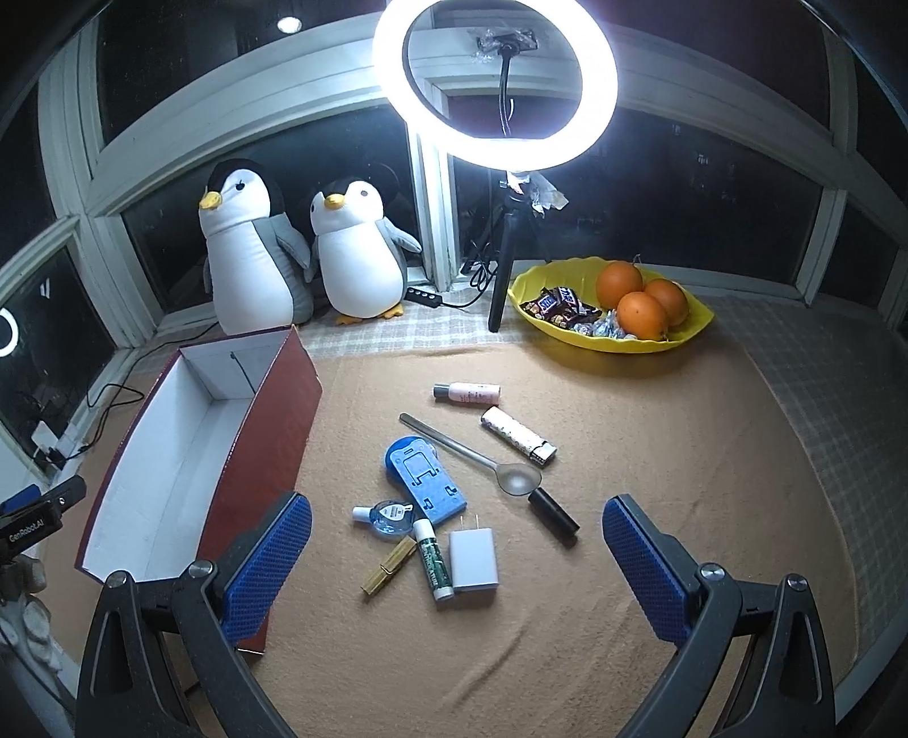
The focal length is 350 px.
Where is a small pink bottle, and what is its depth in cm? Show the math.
Position in the image: (467, 393)
Endpoints: (433, 391), (500, 395)
Size in pixels = √((500 − 433)² + (395 − 391)²) = 67 px
Physical size ≈ 7.3 cm
Distance from the camera = focal length × physical size / size in pixels = 350 × 7.3 / 67 = 38.1 cm
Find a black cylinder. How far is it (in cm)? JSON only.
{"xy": [554, 517], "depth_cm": 27.3}
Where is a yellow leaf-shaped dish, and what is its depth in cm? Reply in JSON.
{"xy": [696, 318], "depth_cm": 41.6}
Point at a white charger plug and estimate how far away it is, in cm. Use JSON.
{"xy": [474, 560], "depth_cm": 24.4}
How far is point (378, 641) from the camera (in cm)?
21.9
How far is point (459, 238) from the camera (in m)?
0.52
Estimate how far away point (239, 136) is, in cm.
34.0
